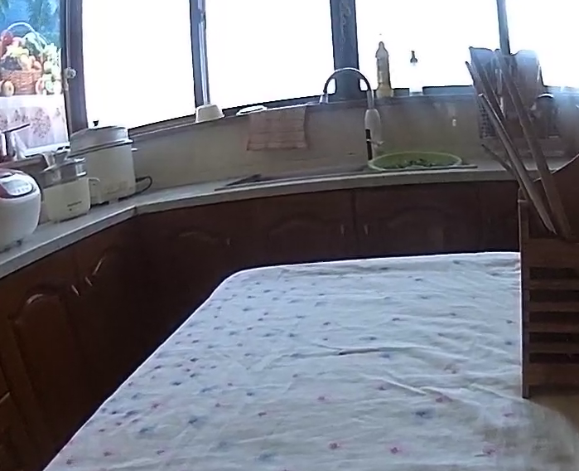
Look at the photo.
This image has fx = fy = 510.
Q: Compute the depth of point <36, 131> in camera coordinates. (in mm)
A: around 2093 millimetres
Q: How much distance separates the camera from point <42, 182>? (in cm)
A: around 161.7 centimetres
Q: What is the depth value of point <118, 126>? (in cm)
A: around 194.6 centimetres
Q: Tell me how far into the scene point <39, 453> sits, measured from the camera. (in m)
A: around 1.043 metres
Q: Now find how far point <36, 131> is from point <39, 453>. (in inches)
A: around 60.2 inches
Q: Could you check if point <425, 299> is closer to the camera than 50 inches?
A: yes
